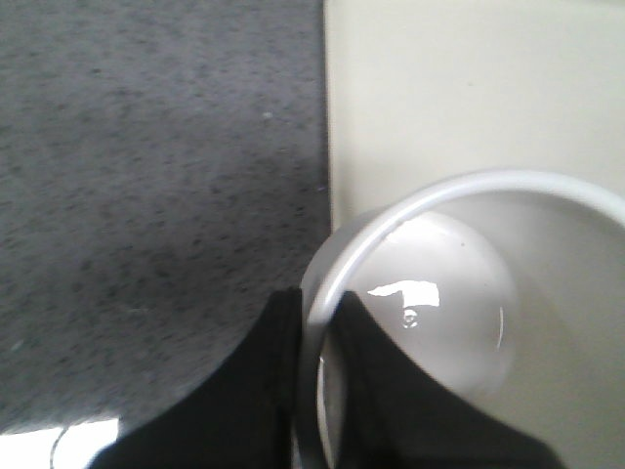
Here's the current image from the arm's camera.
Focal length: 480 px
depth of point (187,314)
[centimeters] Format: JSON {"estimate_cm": 24.1}
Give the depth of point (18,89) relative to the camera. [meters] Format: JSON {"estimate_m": 0.238}
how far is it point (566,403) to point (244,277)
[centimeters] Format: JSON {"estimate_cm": 15.4}
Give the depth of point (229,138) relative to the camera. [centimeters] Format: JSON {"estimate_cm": 26.2}
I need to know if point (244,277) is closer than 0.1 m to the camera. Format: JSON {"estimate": false}
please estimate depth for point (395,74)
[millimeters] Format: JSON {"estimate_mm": 294}
